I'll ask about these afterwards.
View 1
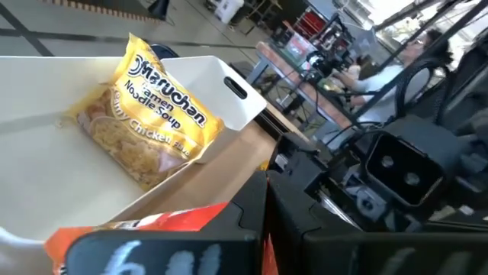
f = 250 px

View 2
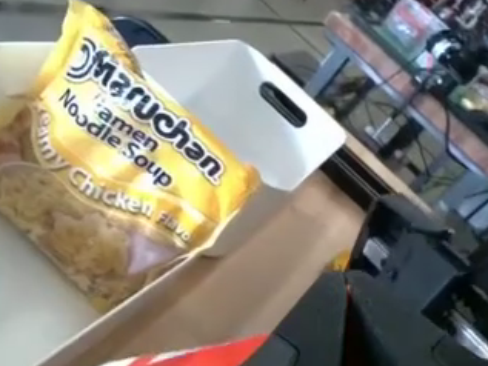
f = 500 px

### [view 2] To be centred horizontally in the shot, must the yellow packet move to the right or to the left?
right

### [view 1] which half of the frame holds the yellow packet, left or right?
left

